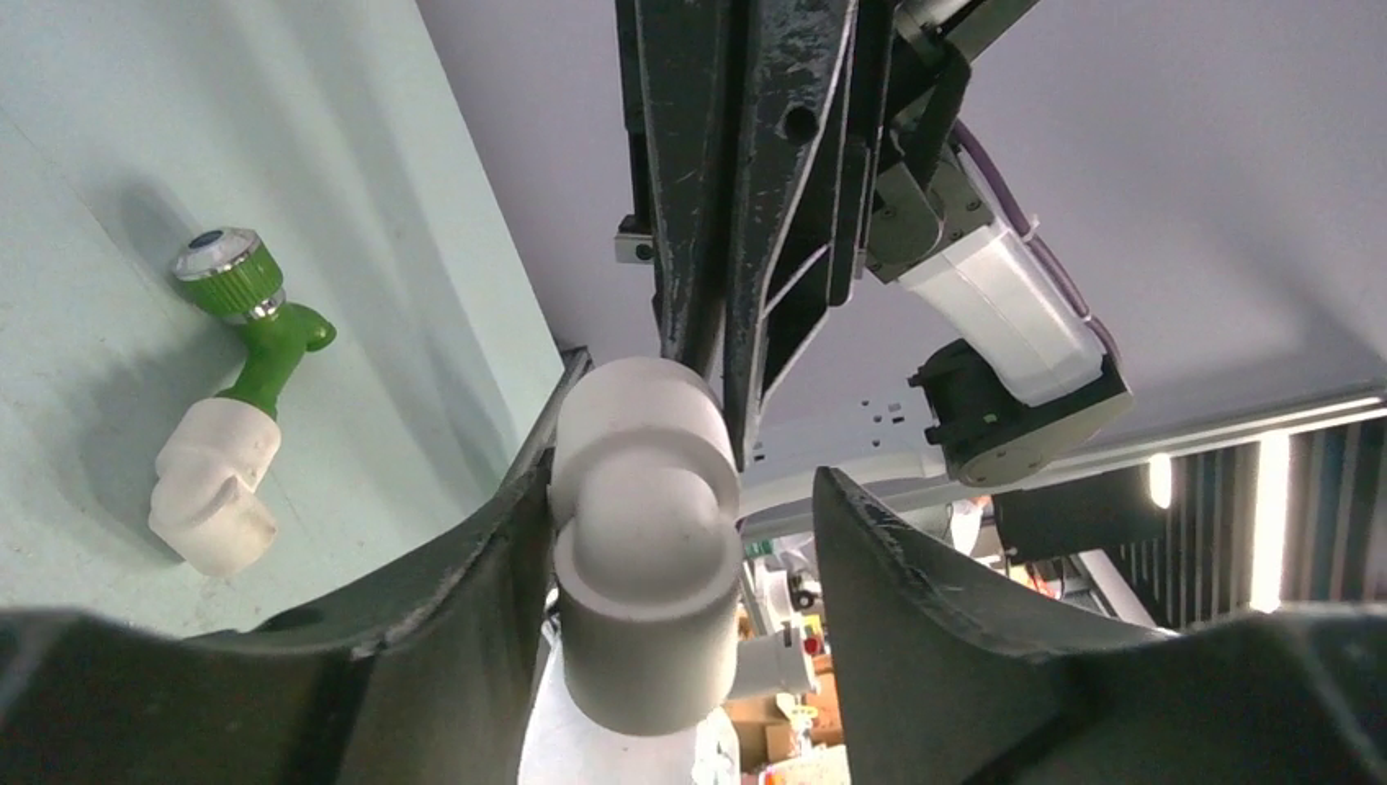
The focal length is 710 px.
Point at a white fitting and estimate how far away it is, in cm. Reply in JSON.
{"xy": [643, 491], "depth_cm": 11.7}
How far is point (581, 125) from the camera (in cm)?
75.4
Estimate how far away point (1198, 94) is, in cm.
69.7
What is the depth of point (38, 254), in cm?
26.3
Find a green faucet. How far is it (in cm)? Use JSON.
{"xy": [228, 273], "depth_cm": 31.1}
